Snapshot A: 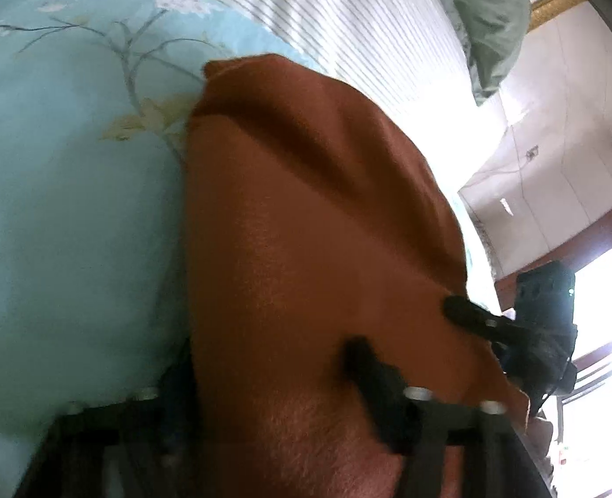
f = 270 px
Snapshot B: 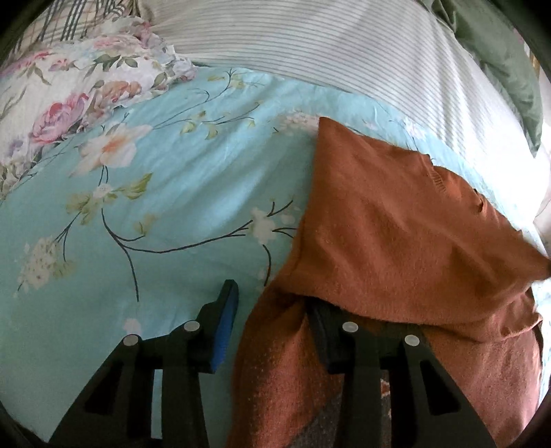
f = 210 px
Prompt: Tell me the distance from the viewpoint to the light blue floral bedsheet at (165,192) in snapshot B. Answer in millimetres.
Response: Roughly 142 mm.

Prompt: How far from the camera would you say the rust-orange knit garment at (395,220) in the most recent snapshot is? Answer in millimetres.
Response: That's 142 mm.

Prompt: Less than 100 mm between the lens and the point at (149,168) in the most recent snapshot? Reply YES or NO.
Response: NO

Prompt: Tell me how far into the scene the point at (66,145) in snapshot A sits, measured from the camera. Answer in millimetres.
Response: I'd estimate 70 mm.

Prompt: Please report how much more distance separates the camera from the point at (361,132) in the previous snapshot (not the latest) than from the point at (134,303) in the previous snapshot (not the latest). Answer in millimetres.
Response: That's about 85 mm.

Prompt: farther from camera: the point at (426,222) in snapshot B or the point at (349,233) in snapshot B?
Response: The farther one is the point at (426,222) in snapshot B.

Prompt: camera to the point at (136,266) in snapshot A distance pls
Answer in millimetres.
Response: Close to 83 mm.

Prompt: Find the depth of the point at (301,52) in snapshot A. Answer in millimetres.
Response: The depth is 255 mm.

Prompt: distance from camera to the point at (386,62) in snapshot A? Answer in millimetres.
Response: Depth: 300 mm.

